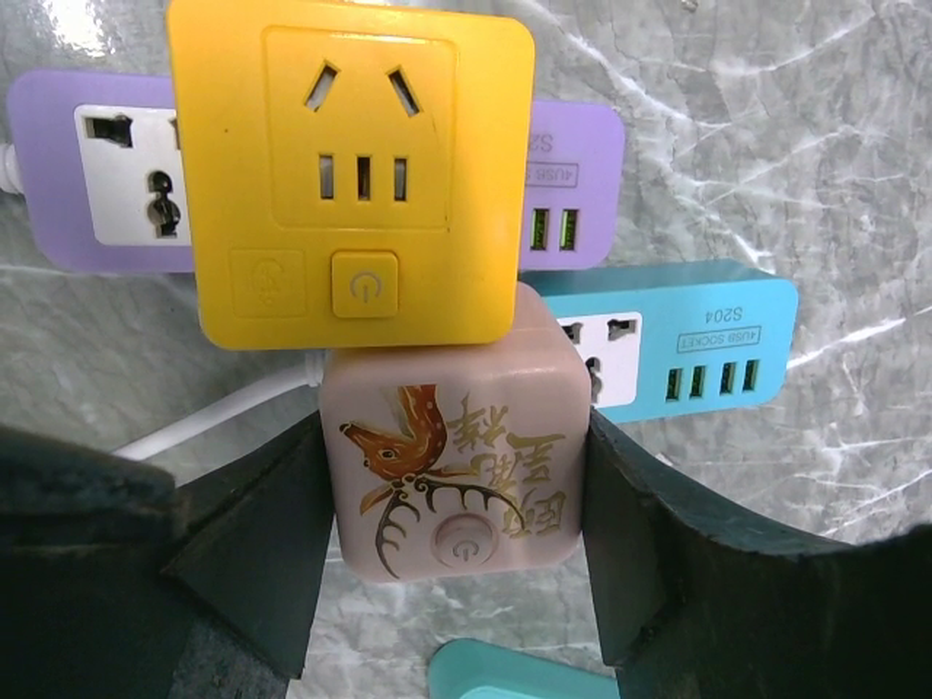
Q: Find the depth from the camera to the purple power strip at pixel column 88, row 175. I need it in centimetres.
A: About 13.3 cm
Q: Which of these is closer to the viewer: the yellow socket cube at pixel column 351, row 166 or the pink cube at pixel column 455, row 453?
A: The yellow socket cube
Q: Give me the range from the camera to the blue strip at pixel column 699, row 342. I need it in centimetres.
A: About 18.5 cm
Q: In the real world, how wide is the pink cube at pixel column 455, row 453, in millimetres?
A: About 54 mm
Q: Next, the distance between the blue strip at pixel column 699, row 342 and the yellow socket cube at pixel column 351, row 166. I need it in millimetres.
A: About 135 mm
